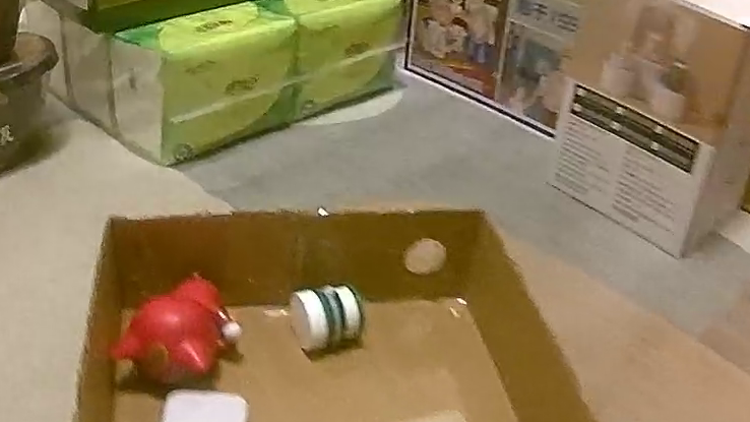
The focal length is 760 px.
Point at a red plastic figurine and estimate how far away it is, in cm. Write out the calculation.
Position in the image: (178, 332)
Opposite edges: (142, 304), (215, 363)
Size in pixels = sqrt((215 - 142)^2 + (363 - 304)^2) = 94 px
Actual size: about 4.6 cm
Distance = focal length * actual size / size in pixels = 760 * 4.6 / 94 = 37.2 cm
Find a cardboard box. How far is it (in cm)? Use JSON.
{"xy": [675, 66], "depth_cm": 44.9}
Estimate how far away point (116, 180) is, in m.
0.558
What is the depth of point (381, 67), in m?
0.674
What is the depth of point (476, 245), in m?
0.430
